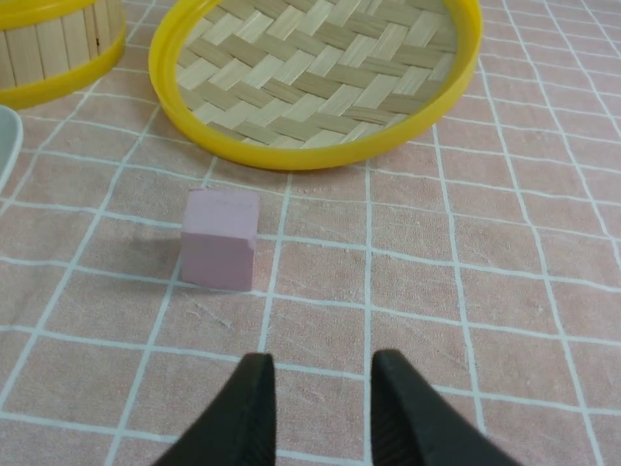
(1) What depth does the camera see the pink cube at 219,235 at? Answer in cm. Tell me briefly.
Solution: Looking through the camera, the pink cube at 219,235 is about 26.4 cm away.
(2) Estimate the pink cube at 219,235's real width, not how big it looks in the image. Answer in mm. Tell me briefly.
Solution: The physical width of the pink cube at 219,235 comes out to 33 mm.
